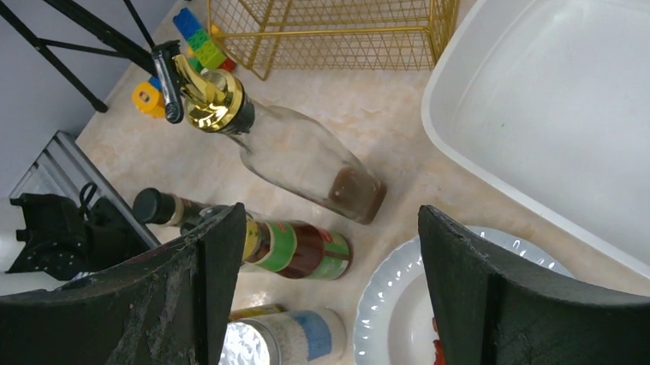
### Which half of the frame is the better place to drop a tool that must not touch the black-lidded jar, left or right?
Right.

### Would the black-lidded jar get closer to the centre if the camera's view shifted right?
No.

